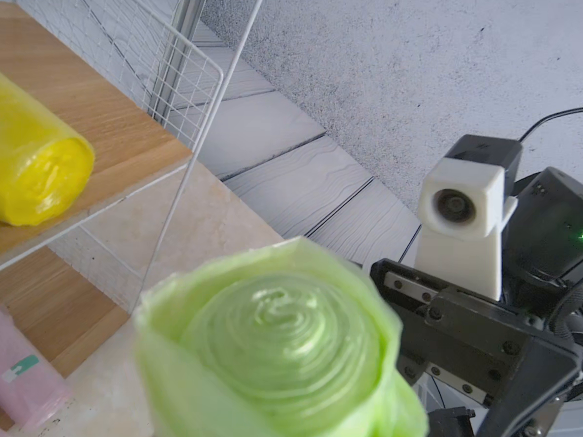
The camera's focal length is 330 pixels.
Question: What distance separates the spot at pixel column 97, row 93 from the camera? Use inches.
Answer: Somewhere near 10.4 in.

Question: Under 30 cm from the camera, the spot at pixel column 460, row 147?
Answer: yes

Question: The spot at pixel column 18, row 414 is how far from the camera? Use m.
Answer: That's 0.261 m.

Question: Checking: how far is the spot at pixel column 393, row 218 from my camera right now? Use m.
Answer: The depth is 0.682 m.

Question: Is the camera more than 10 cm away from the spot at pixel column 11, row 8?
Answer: yes

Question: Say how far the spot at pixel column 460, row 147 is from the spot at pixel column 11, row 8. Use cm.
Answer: Just about 34.8 cm.

